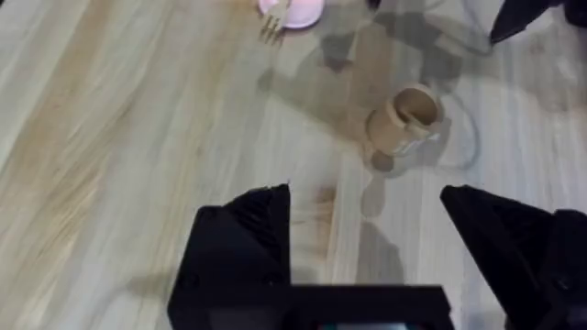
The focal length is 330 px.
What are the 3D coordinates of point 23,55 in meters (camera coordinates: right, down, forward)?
(-0.288, -0.122, 0.360)

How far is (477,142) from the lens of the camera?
38.6 cm

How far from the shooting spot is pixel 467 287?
32.9 cm

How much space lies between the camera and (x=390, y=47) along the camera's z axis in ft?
1.38

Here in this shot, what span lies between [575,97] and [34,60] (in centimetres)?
64.3

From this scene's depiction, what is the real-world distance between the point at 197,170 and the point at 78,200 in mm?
112

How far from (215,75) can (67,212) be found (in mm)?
202

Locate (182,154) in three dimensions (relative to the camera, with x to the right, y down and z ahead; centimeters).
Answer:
(-11.1, -1.4, 34.2)

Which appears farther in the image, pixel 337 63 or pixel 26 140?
pixel 337 63

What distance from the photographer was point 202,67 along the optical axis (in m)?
0.38

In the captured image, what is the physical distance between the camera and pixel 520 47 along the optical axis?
17.52 inches

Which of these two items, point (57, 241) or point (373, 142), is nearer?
point (57, 241)

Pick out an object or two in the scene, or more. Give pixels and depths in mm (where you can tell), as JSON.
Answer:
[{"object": "fork", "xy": [273, 22], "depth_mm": 395}, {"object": "pink plate", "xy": [298, 11]}, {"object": "cup", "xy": [403, 119]}]

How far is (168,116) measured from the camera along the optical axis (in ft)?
1.16

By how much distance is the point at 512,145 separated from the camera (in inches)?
15.36

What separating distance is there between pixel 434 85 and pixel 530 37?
176mm

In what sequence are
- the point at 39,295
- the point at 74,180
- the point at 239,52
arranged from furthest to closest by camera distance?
the point at 239,52 → the point at 74,180 → the point at 39,295

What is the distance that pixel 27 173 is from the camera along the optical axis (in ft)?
1.04
